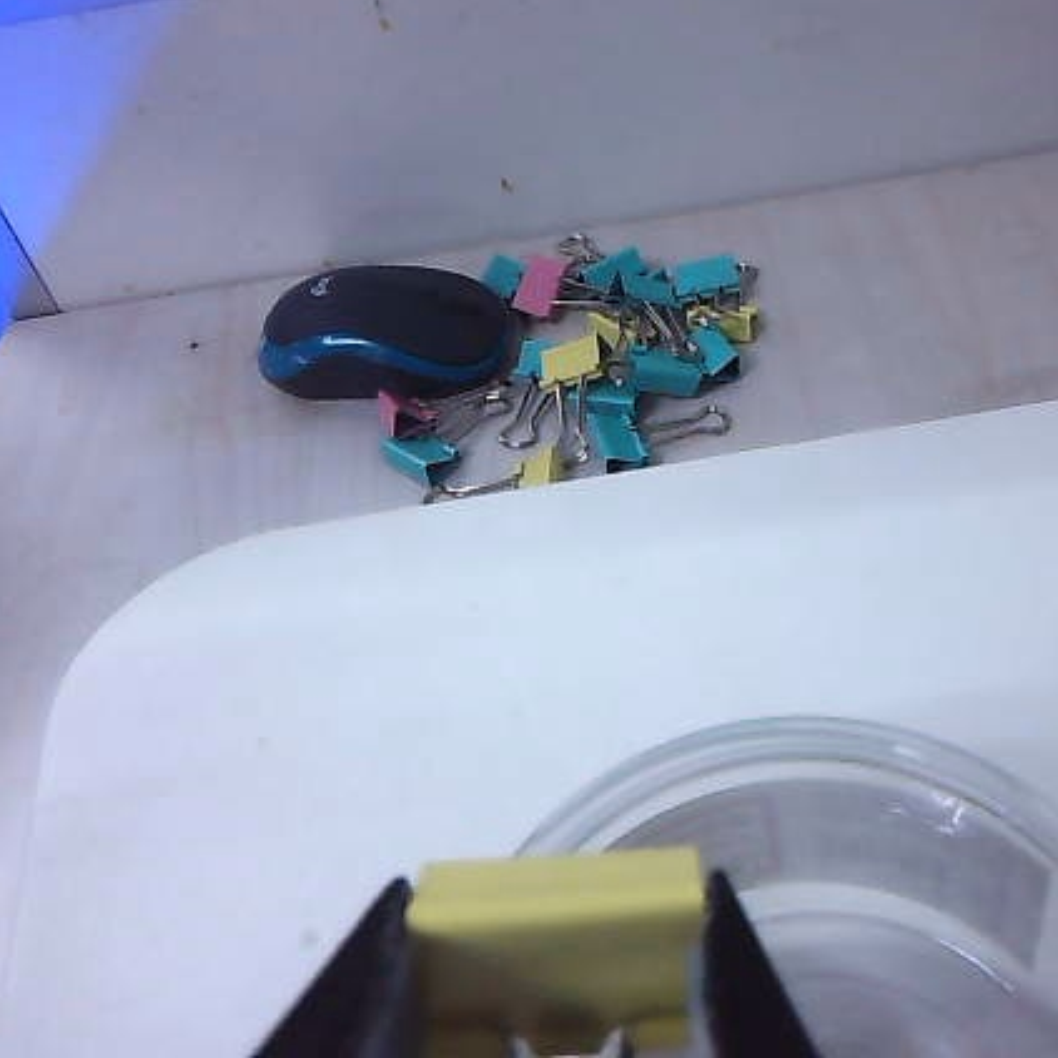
- Say which is more distant from the camera: the yellow clip at (560, 918) or the white table at (612, 605).
- the white table
- How far does the dark mouse at (387, 327) lie from the point of view of this shot? Roughly is fine. Spell it out.
- forty-three centimetres
- Give an estimate of the overall length of the dark mouse at (387, 327). Roughly is fine. Spell it out.
- ten centimetres
